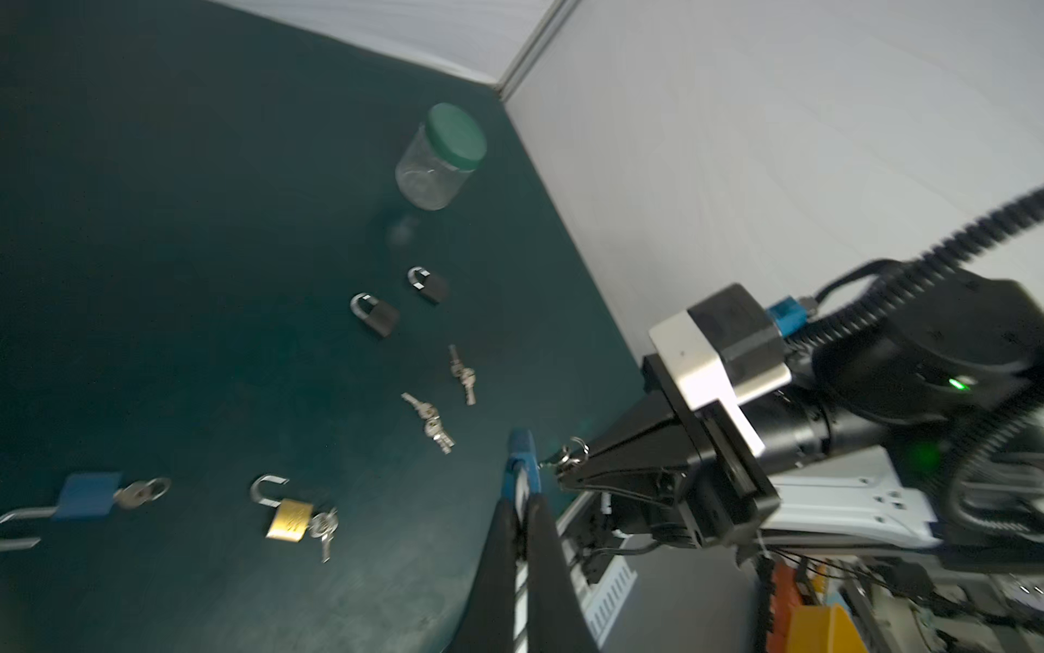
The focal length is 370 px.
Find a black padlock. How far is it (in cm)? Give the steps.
Location: (382, 318)
Edges: (355, 295), (394, 327)
Span in pixels = √((394 − 355)² + (327 − 295)²) = 50 px
True span ≈ 5.6 cm
Distance = focal length × true span / span in pixels = 370 × 5.6 / 50 = 41.4 cm
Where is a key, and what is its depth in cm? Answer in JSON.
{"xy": [422, 406], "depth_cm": 41.1}
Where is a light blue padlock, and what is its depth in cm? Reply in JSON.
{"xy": [88, 495], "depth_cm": 23.5}
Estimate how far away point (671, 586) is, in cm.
54.1
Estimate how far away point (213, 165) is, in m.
0.374
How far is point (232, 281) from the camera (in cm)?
34.3
